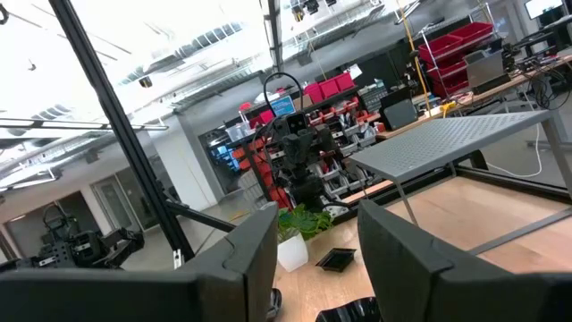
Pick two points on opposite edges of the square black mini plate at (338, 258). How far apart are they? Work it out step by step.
Actual span ≈ 6.4 cm
Opposite edges: (326, 270), (348, 248)
Span in pixels = √((348 − 326)² + (270 − 248)²) = 31 px
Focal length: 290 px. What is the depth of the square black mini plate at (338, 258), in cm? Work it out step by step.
Depth = focal length × actual span ÷ span in pixels = 290 × 6.4 ÷ 31 = 59.9 cm
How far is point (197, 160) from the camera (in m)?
5.05
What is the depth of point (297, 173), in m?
0.73
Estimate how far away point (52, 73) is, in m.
3.23
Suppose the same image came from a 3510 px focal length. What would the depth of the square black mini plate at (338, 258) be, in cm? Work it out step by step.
Depth = focal length × actual span ÷ span in pixels = 3510 × 6.4 ÷ 31 = 724.6 cm
